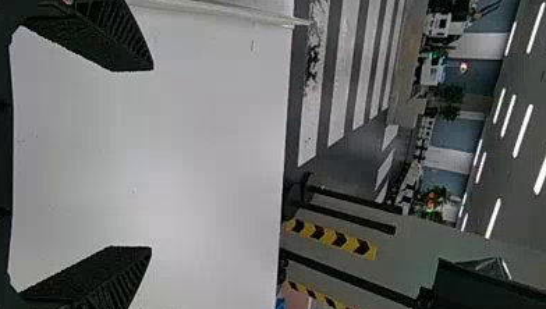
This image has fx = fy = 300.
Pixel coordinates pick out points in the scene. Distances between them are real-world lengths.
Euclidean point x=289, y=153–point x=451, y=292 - 1.44 m
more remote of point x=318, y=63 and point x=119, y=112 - Point x=318, y=63
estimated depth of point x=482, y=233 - 8.15 m
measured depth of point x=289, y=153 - 2.51 m
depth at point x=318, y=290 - 2.74 m
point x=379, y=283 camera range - 2.29 m
